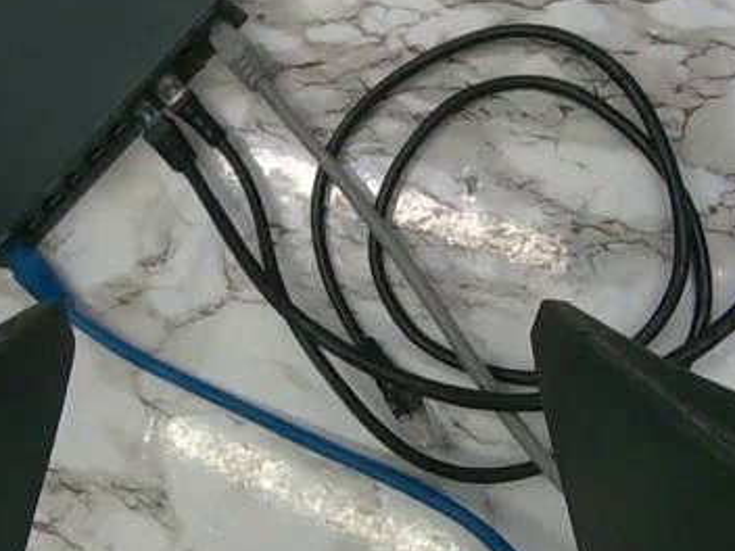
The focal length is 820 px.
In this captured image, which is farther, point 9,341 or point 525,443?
point 525,443

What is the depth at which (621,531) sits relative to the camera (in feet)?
0.360

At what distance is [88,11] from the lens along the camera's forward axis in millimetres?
338

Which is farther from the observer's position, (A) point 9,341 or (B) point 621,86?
(B) point 621,86

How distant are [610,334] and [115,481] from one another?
0.270 metres

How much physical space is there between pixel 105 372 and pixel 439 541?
15.5 cm

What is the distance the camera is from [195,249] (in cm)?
33.9

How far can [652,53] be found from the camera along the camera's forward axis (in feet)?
0.941

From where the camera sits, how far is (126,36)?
0.330 meters

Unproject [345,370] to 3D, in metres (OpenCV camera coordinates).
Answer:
(-0.009, 0.035, 0.313)

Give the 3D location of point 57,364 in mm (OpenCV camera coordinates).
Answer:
(-54, 15, 141)

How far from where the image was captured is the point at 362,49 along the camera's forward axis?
0.323 metres

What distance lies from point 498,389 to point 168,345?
13.8 centimetres

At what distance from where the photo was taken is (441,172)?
12.12 inches

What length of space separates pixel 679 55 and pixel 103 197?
0.790 ft

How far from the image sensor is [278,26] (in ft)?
1.102

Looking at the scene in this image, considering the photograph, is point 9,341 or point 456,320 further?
point 456,320
